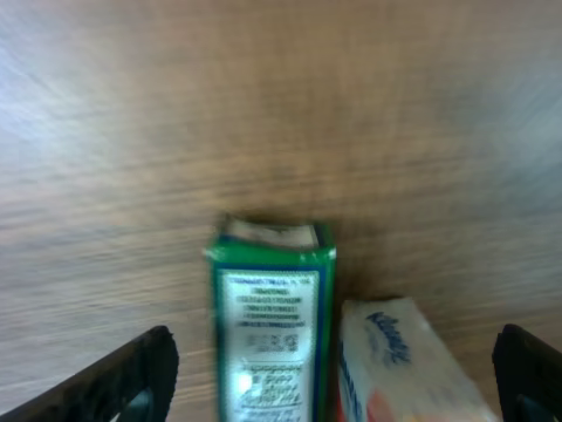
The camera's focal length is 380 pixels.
Would you say the green packet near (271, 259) is left or right of the gripper?
left
Determine, in the wrist camera frame, whether the TCP must shift up or down to point straight at the green packet.
up
